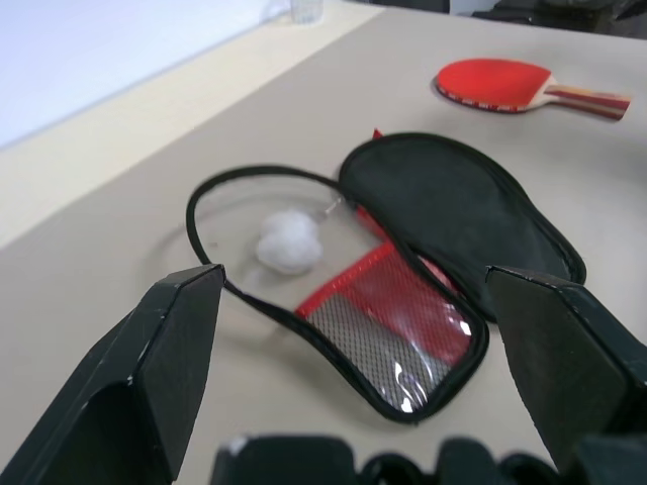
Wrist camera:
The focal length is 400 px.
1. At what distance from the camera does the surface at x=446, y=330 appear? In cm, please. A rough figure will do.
28 centimetres.
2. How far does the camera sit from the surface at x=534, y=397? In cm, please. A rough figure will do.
8 centimetres.
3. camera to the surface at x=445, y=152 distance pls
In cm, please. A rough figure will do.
42 centimetres.
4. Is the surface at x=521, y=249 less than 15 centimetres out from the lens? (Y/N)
N.
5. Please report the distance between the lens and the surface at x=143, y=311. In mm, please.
69 millimetres.
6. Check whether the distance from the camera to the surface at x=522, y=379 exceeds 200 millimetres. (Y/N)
N.
